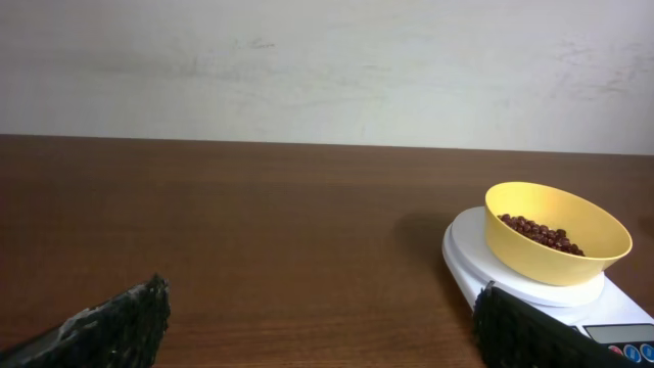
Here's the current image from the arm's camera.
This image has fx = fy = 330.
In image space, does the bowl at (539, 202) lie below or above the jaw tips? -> above
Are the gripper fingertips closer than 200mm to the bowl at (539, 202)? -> no
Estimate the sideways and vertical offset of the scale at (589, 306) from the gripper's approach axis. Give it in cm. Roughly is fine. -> 24cm to the right, 16cm down
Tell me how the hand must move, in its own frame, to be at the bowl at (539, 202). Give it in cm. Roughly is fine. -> 23cm to the right, 10cm down, 24cm forward
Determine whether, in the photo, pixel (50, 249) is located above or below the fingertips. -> above
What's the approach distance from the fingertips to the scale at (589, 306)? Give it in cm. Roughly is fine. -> approximately 15cm
